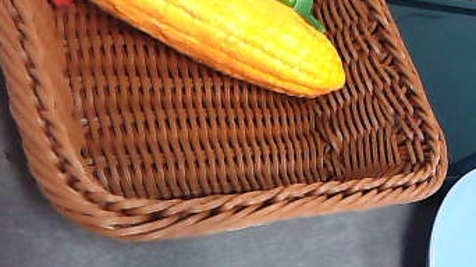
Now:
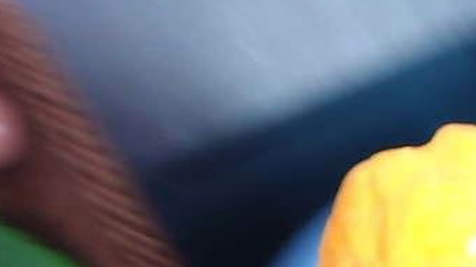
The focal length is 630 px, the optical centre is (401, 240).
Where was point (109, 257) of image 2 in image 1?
out of view
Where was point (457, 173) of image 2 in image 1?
out of view
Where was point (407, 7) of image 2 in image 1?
out of view
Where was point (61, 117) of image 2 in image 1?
out of view
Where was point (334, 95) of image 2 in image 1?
[459, 5]
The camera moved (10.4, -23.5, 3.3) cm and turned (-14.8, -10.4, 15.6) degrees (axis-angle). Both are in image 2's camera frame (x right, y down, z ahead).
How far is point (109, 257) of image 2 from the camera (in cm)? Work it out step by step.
Same point in image 1: out of view, so can't triangulate
Depth by eye ≈ 29.5 cm
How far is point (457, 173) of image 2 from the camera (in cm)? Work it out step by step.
Same point in image 1: out of view, so can't triangulate
Depth by eye ≈ 8.7 cm
